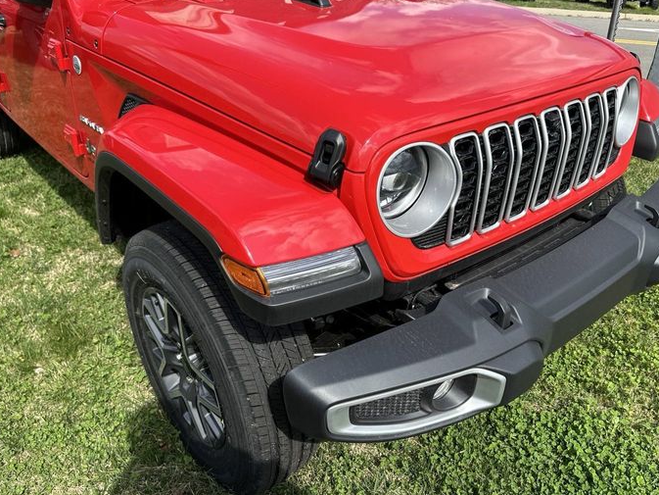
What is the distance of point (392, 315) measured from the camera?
6.46 feet

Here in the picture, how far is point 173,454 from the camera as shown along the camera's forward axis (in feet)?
7.90

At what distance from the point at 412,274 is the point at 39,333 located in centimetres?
210

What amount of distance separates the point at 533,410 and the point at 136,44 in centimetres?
216

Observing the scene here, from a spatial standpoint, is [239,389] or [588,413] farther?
[588,413]

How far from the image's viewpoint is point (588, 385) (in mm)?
2801

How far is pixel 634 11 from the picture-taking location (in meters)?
16.6

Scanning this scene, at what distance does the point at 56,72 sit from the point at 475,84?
1961mm

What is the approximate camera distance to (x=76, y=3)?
2.51 meters

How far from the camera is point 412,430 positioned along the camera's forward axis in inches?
69.2

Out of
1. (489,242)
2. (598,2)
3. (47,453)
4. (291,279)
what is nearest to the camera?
(291,279)

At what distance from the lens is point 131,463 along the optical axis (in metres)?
2.38

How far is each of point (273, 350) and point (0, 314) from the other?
200cm

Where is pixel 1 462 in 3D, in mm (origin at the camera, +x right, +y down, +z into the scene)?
(-1257, 822, 2362)

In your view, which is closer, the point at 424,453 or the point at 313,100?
the point at 313,100

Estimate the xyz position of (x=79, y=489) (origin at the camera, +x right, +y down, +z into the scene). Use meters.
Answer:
(-0.92, 0.89, 2.27)

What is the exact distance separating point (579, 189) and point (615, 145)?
272 millimetres

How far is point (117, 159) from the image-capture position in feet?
6.72

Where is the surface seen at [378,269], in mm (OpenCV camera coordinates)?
(131, 58, 1672)

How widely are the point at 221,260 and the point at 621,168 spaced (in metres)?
1.74

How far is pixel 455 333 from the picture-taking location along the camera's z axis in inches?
66.7

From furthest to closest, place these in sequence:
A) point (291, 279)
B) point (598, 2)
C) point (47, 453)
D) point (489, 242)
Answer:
point (598, 2)
point (47, 453)
point (489, 242)
point (291, 279)

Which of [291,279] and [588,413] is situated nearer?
[291,279]
